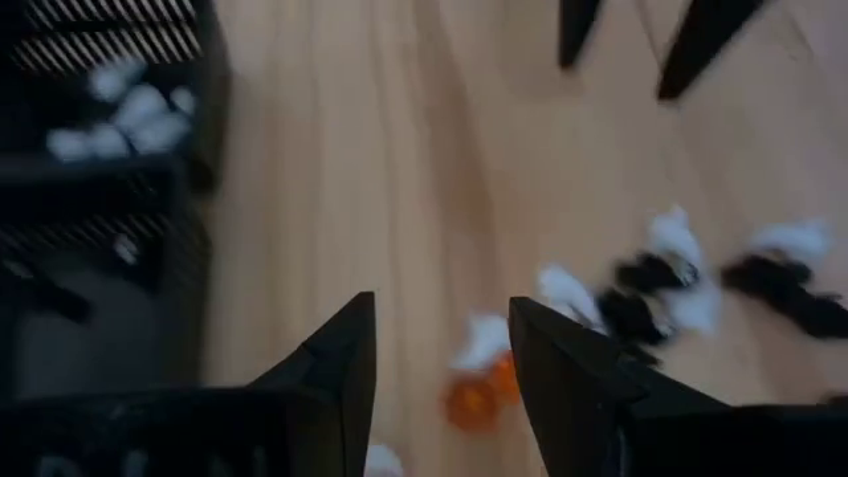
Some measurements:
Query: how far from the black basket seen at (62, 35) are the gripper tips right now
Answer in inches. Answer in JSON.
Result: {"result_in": 10.9}
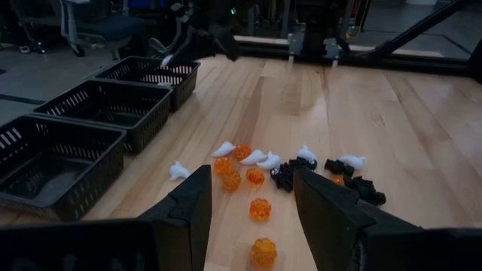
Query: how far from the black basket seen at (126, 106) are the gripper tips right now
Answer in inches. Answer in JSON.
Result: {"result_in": 14.4}
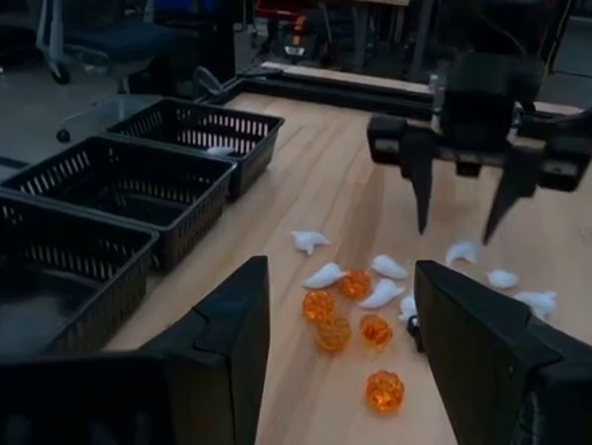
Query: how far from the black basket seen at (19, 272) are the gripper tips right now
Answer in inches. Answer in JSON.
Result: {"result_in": 12.6}
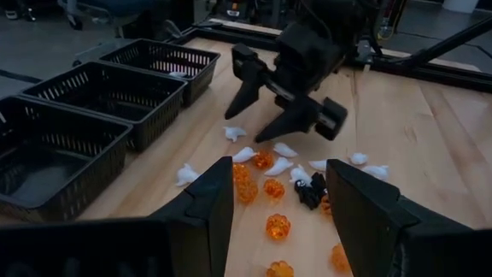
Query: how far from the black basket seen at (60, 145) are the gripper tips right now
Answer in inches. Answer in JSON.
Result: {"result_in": 12.5}
